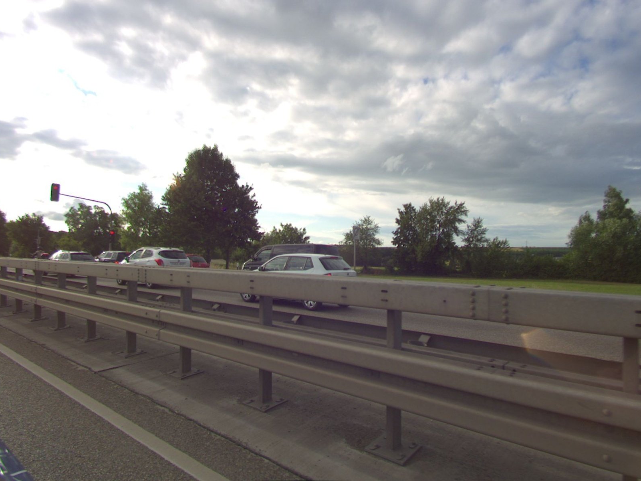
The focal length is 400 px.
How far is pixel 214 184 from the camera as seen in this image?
1489 inches

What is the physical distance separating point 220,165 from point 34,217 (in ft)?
128

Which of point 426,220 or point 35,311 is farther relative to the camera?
point 426,220

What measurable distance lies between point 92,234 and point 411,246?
6207cm

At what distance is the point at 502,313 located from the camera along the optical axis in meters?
11.7

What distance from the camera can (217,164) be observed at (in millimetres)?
38270

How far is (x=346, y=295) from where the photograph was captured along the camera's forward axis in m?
10.4

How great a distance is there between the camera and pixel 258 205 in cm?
3795

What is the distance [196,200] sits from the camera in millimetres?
35541

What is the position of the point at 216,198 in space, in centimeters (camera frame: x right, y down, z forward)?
(-1063, -418, 4035)

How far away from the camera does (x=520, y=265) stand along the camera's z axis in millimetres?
71522

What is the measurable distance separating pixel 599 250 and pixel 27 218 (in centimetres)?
8539

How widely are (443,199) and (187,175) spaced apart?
2098 inches

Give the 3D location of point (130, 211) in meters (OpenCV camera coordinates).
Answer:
(-18.55, -2.72, 38.25)

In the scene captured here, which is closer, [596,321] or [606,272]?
[596,321]

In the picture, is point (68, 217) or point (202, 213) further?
point (68, 217)

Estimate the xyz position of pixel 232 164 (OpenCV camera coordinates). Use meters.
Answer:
(-8.80, -7.41, 39.78)

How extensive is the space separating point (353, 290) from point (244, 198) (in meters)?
29.5

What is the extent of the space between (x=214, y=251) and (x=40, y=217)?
115ft

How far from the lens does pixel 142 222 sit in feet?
130

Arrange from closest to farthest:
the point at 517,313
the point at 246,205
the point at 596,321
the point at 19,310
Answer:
the point at 19,310 < the point at 596,321 < the point at 517,313 < the point at 246,205

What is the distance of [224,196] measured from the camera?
38.2m

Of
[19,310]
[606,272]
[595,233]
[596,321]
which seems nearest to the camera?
[19,310]
